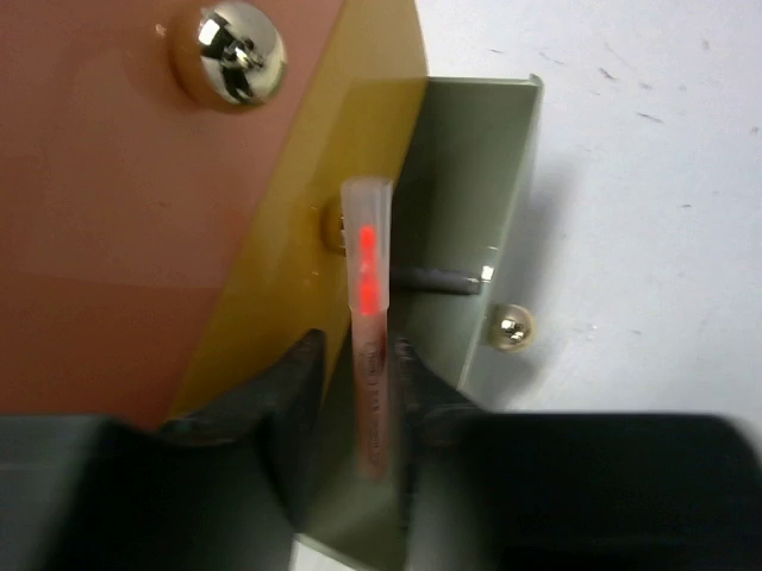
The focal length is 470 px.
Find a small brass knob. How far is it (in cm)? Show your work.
Pixel: (226, 46)
Edge pixels: (174, 66), (283, 47)
Apparent size = √((283 − 174)² + (66 − 47)²) = 111 px
Physical size ≈ 2.2 cm
Depth = focal length × physical size ÷ apparent size = 470 × 2.2 ÷ 111 = 9.3 cm
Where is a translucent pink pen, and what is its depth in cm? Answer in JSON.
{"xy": [366, 196], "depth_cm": 12.7}
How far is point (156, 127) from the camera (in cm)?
9.0
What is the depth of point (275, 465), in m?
0.08
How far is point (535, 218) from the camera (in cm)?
28.8
